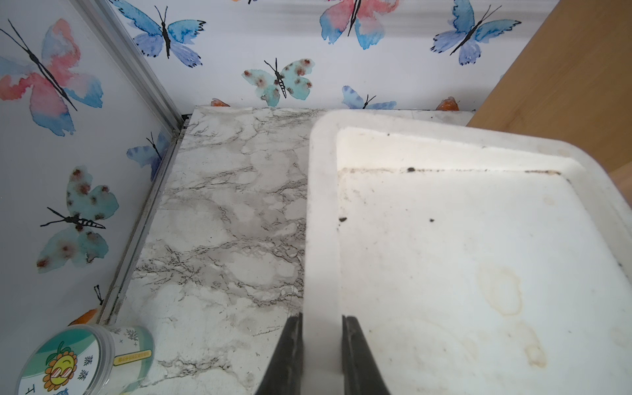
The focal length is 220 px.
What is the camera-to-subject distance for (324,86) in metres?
0.482

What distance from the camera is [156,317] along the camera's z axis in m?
0.323

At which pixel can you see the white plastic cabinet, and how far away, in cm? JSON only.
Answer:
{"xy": [444, 256], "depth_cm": 11.7}

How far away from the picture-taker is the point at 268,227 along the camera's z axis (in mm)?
386

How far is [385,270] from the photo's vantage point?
0.111 m

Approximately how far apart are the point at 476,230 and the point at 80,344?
388mm

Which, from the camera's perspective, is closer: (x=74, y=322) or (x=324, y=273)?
(x=324, y=273)

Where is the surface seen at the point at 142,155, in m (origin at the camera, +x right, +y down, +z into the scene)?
(-0.362, -0.086, 0.456)

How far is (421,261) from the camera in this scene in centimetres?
11.5

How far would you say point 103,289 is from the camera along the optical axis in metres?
0.379

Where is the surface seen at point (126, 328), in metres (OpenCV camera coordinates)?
(-0.247, 0.155, 0.284)

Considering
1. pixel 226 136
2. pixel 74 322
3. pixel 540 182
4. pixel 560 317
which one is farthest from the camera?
pixel 226 136

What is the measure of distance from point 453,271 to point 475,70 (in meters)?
0.524

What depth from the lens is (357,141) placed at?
12.9cm

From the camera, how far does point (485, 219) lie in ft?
0.421

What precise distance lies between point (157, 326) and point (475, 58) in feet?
2.330

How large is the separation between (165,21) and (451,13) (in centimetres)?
48.7

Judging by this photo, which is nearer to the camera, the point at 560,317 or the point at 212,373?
the point at 560,317
